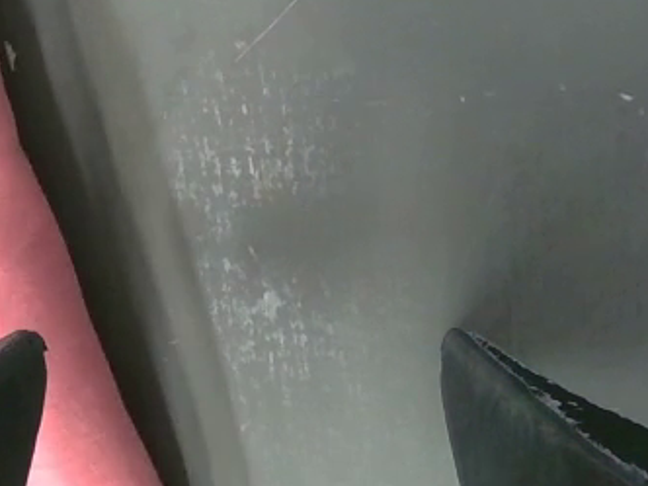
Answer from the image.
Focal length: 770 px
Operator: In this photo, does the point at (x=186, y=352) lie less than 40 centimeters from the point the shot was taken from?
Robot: yep
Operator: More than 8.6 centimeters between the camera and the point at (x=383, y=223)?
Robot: yep
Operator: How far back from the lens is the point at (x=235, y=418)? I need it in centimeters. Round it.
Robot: 19 centimeters, roughly.
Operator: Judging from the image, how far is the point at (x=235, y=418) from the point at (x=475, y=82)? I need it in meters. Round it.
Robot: 0.10 meters
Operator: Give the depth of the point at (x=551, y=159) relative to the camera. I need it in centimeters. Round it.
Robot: 14 centimeters or so.
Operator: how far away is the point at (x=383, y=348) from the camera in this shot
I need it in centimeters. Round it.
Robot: It's 16 centimeters away.
